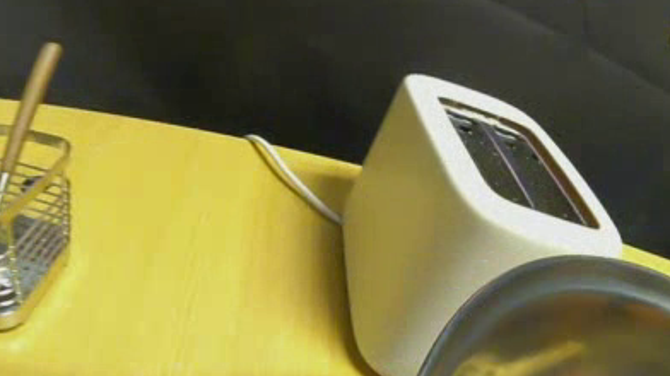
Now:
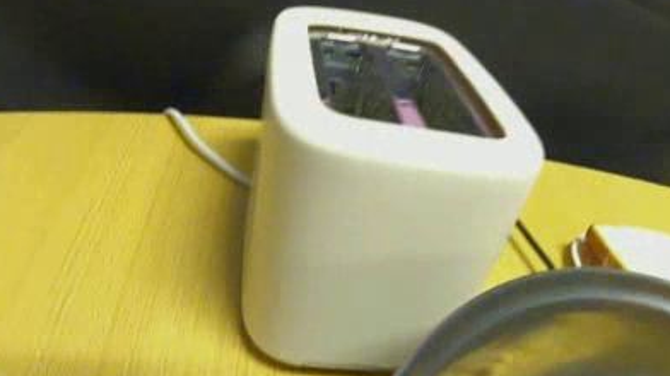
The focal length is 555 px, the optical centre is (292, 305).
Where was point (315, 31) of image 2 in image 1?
[442, 103]
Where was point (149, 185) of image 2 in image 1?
[247, 207]
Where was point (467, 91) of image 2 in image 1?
[562, 181]
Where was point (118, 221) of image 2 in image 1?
[226, 238]
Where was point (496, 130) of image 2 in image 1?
[591, 221]
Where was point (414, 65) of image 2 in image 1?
[513, 147]
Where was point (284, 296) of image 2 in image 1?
[414, 326]
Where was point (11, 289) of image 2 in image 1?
[135, 291]
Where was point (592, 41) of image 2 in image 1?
[615, 120]
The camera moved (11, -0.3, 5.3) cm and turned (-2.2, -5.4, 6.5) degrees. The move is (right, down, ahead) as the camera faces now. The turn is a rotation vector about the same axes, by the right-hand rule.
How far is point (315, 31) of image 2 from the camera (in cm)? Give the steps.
Same point in image 1: (442, 103)
Lens distortion: too large to triangulate
Depth by eye ≈ 30.7 cm
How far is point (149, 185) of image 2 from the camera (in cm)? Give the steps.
Same point in image 1: (247, 207)
Lens distortion: too large to triangulate
Depth by eye ≈ 43.1 cm
